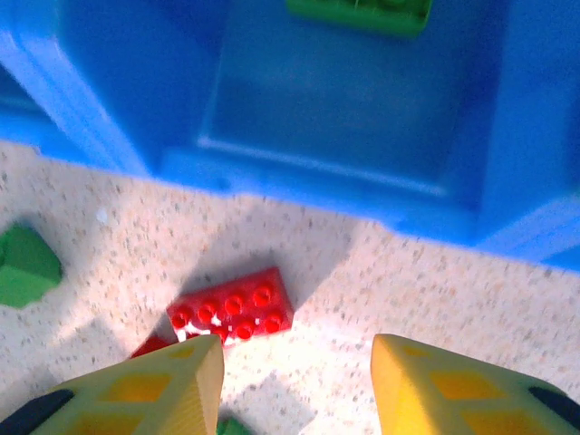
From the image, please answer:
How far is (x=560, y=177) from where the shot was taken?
94mm

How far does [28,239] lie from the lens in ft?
0.673

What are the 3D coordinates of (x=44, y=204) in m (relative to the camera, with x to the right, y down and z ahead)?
(-0.148, -0.010, 0.210)

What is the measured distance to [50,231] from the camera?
21.3cm

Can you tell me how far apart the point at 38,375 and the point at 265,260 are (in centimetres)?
17.3

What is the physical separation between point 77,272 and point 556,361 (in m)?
0.286

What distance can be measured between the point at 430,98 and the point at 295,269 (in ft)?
0.378

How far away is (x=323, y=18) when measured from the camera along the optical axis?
175 millimetres

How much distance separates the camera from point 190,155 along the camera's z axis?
141 millimetres

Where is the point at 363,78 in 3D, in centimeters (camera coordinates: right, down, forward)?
(3.7, -7.3, 18.0)

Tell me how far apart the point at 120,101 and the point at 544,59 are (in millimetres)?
137

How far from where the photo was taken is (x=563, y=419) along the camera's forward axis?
54 millimetres

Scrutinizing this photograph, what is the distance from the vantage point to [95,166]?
142 mm

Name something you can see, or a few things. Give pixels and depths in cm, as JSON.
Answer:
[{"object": "red brick", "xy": [233, 309], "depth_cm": 18.6}, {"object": "green brick", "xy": [358, 14], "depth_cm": 16.6}]

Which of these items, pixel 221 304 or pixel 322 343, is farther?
pixel 322 343

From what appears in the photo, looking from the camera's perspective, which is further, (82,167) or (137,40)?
(82,167)

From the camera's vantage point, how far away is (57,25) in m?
0.082

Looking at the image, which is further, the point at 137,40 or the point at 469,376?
the point at 137,40
